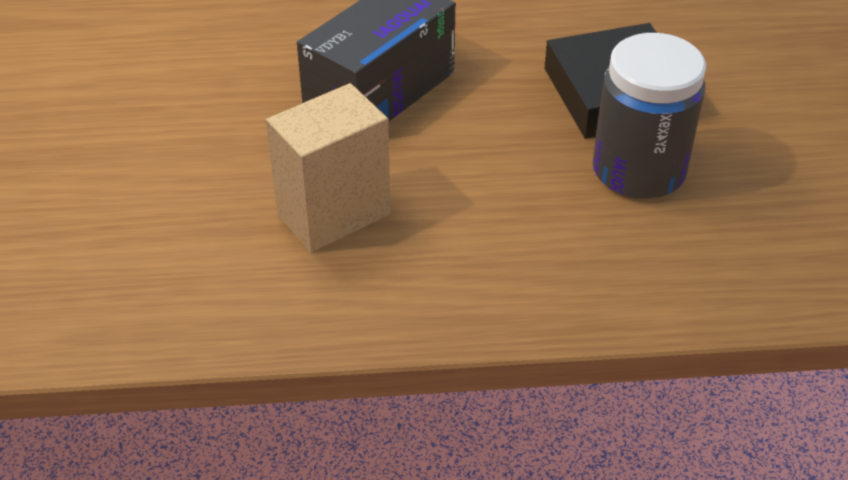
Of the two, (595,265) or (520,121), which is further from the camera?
(520,121)

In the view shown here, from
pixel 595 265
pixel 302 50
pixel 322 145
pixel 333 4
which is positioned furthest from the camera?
pixel 333 4

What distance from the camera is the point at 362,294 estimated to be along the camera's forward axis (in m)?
0.814

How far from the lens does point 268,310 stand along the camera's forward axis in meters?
0.803

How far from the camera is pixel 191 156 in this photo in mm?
914

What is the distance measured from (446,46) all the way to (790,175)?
0.291 m

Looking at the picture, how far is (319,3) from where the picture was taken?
3.480ft

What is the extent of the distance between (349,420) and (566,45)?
0.681 metres

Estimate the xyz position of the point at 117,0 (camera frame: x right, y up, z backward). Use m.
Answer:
(-0.279, 0.218, -1.064)

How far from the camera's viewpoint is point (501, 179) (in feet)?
2.941

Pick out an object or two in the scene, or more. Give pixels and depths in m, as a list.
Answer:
- jar (649, 115): 0.817 m

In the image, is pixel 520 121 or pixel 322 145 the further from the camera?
pixel 520 121

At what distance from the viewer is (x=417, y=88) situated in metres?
0.953

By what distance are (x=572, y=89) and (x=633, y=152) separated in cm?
11.1

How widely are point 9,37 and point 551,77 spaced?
47.4cm

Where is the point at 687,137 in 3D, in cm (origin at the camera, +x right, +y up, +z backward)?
(19.0, 7.4, -84.3)

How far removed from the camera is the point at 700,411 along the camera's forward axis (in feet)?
4.893

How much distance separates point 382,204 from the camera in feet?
2.808
